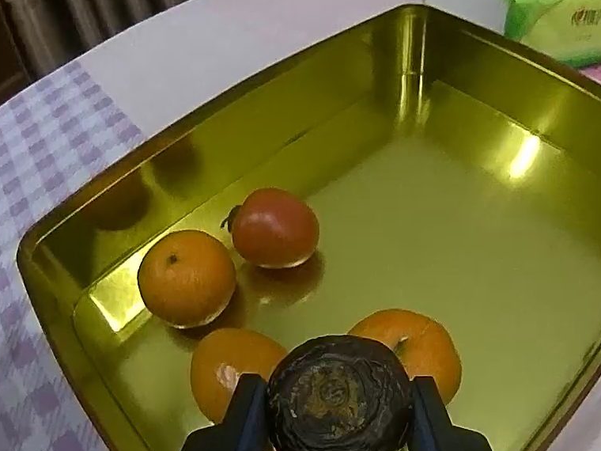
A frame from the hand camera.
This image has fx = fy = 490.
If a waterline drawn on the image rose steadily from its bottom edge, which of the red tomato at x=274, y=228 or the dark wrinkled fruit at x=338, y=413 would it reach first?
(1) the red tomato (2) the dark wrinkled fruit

(2) the dark wrinkled fruit

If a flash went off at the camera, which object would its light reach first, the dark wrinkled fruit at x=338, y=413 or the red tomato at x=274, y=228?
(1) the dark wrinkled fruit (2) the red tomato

(1) the dark wrinkled fruit

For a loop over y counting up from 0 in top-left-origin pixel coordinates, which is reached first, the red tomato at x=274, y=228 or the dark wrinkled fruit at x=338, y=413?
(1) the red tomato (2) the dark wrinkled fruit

(1) the red tomato

